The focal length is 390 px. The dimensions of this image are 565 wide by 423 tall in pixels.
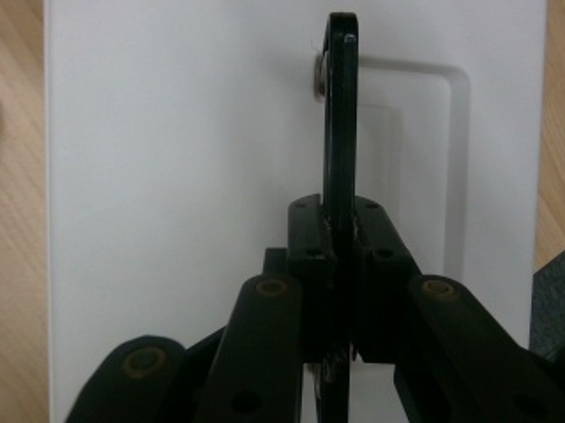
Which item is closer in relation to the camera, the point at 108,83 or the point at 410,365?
the point at 410,365

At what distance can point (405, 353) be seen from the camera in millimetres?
75

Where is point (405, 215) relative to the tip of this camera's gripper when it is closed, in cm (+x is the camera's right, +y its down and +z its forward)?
(5.0, -0.4, 7.9)

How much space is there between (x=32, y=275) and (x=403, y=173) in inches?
7.06

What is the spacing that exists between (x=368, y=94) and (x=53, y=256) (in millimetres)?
160

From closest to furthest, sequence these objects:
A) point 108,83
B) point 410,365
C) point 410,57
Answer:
1. point 410,365
2. point 108,83
3. point 410,57

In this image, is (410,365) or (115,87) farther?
(115,87)

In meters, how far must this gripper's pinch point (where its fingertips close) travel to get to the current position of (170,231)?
0.08

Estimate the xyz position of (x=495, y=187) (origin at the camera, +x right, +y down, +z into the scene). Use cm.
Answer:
(11.1, -1.2, 19.6)

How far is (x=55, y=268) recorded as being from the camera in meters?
0.17

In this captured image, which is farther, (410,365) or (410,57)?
(410,57)

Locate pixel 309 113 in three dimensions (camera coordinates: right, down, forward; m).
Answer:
(0.013, -0.044, 0.174)

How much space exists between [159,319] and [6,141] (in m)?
0.10

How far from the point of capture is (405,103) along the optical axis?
18.8cm

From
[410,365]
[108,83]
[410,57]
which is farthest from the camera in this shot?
[410,57]

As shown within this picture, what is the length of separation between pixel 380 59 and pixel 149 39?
0.11m

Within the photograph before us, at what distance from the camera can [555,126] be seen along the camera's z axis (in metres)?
0.21

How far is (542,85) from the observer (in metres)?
0.20

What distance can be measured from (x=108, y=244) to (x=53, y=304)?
0.04 metres

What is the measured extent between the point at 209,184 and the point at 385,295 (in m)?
0.11

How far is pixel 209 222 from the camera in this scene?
172 millimetres

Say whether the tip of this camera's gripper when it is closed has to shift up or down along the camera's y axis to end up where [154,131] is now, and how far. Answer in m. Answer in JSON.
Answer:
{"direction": "up", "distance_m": 0.041}

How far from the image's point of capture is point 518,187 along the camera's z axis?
0.20 metres

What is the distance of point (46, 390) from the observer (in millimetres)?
178

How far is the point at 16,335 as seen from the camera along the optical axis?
0.17 m

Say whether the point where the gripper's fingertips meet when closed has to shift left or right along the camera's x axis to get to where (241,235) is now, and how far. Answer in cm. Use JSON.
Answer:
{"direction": "left", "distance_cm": 3.1}

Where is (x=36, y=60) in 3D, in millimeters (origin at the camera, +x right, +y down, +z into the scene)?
(-106, -65, 167)
